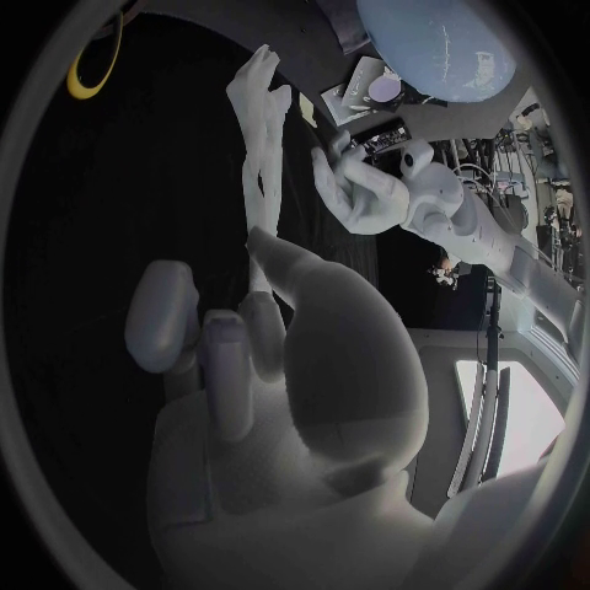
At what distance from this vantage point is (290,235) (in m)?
0.716
